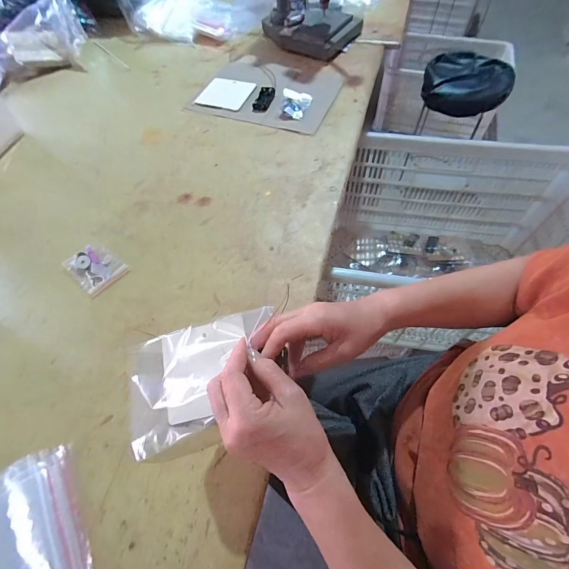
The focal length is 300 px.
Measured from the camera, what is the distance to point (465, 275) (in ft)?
1.175

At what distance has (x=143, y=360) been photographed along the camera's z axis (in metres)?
0.363

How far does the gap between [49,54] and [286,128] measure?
1.988 feet

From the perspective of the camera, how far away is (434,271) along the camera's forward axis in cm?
86.8

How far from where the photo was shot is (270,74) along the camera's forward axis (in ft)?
2.291

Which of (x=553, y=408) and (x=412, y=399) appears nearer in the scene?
(x=553, y=408)

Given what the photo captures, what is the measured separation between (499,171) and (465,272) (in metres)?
0.553

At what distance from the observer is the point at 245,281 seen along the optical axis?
1.378ft

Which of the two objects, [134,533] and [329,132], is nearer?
[134,533]

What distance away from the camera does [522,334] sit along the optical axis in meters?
0.277

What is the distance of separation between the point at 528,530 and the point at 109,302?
1.565ft

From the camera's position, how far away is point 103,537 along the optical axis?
270mm

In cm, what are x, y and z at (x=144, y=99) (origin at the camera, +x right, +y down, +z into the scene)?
(-29.0, -38.2, 68.3)

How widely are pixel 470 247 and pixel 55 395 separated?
1036 mm

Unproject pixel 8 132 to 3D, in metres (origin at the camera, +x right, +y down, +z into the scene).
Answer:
(-0.514, -0.280, 0.618)

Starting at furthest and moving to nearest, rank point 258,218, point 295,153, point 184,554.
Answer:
point 295,153, point 258,218, point 184,554

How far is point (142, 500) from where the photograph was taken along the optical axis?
0.933 ft

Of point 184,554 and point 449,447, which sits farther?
point 449,447

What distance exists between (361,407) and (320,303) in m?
0.232

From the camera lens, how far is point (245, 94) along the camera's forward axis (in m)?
0.668

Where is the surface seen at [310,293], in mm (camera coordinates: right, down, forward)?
(35, 14, 396)

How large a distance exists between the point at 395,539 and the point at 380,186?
78.4 cm

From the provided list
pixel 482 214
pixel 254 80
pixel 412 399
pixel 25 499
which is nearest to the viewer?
pixel 25 499
